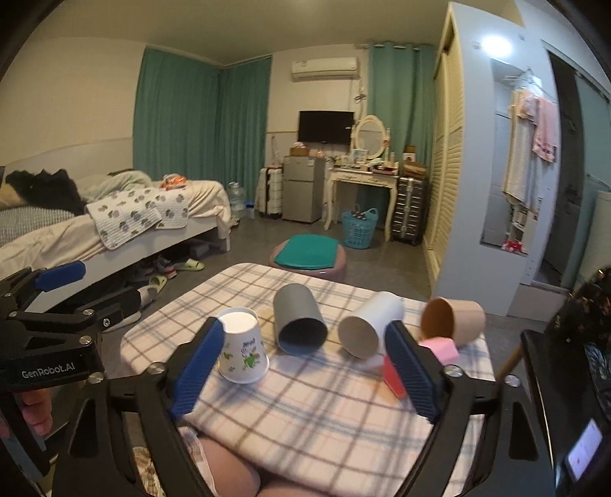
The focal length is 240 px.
Prompt: From the camera's view, can you rule out the brown cup at column 457, row 320 being to the left of the paper cup at column 361, row 330?
Response: yes

Prompt: If the photo were rotated 180 degrees, which side of the paper cup at column 361, row 330 would the brown cup at column 457, row 320 be on, right or left?
Response: left

